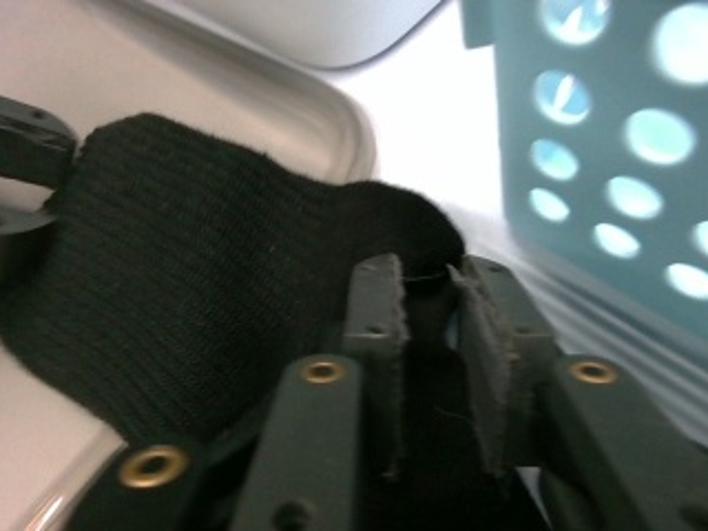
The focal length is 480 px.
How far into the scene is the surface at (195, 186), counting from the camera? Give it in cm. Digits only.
11.8
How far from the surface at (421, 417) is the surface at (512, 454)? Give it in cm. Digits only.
1.9
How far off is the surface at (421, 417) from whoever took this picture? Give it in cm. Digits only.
8.6
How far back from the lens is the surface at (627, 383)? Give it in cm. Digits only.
6.2
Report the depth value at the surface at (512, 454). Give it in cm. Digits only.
7.1
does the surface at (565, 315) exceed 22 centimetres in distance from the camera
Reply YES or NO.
NO.
